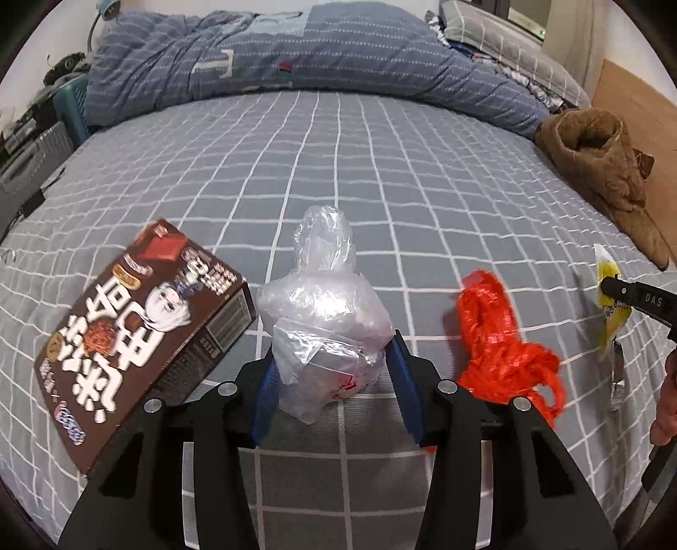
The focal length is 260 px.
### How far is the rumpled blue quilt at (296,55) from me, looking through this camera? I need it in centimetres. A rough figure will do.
46

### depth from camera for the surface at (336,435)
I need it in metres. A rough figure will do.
0.13

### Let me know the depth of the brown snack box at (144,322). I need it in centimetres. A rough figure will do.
10

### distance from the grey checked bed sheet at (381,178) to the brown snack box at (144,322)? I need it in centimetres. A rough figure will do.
28

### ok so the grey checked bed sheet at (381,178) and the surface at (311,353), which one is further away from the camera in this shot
grey checked bed sheet at (381,178)

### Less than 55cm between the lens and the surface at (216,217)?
Yes.

